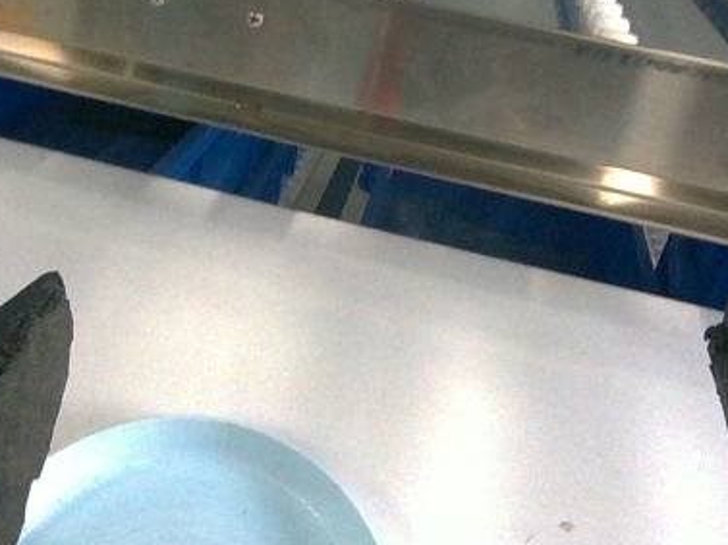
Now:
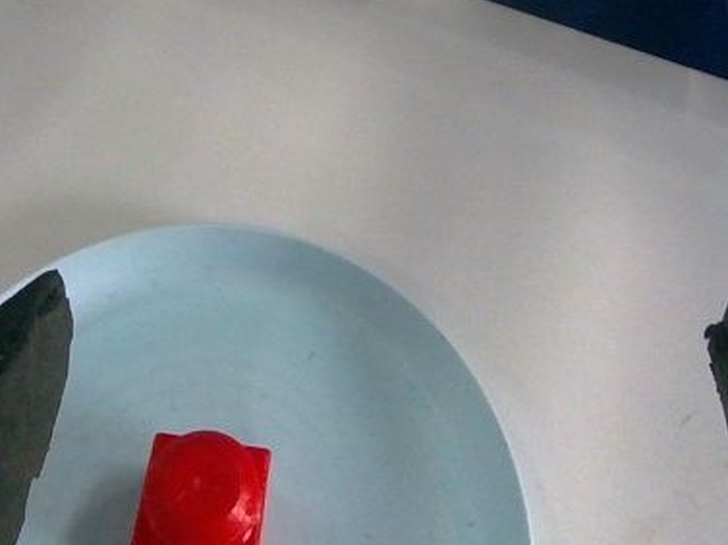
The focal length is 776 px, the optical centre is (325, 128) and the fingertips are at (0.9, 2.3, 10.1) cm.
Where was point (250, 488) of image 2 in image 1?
out of view
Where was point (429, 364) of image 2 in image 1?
[329, 507]
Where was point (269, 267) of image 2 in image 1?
[209, 447]
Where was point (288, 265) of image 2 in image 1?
[224, 444]
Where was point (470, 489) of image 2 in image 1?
out of view
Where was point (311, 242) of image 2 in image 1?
[239, 423]
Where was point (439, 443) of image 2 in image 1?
out of view
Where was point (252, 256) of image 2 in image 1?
[196, 439]
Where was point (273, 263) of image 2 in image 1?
[212, 444]
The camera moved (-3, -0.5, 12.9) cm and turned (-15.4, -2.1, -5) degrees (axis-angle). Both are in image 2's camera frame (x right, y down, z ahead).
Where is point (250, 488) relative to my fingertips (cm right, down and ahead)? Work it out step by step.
In image 1: out of view, so can't triangulate
Depth ≈ 19.5 cm
Right of the camera = (x − centre x) × depth / focal length = (250 − 325) × 19.5 / 776 = -1.9 cm
Down from the camera = (y − centre y) × depth / focal length = (488 − 128) × 19.5 / 776 = 9.0 cm
From the fingertips = (right, down, depth) − fingertips = (-1.9, 9.0, 19.5) − (0.9, 2.3, 10.1) = (-2.8, 6.7, 9.4) cm
Is that point where the fingertips would close? no
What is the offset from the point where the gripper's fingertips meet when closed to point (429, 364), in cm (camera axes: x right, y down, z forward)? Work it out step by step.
In image 1: (329, 507)
Lens distortion: small
Corrected for the turn = (329, 507) rotated by (15.4, 2.1, 5) degrees = (334, 274)
Shift in x = 334 − 429 = -95 px
Pixels from centre = 334 − 325 = 9 px
Depth = (focal length × move right − pixels from centre × move ahead) / shift = (776 × (-3) − 9 × 12.9) / (-95) = (-2328 − 116.1) / (-95) = -2444.1 / (-95) = 25.7 cm
Right of the camera = (x − centre x) × depth / focal length = (429 − 325) × 25.7 / 776 = 3.4 cm
Down from the camera = (y − centre y) × depth / focal length = (364 − 128) × 25.7 / 776 = 7.8 cm
From the fingertips = (right, down, depth) − fingertips = (3.4, 7.8, 25.7) − (0.9, 2.3, 10.1) = (2.5, 5.5, 15.6) cm
Is that point where the fingertips would close? no
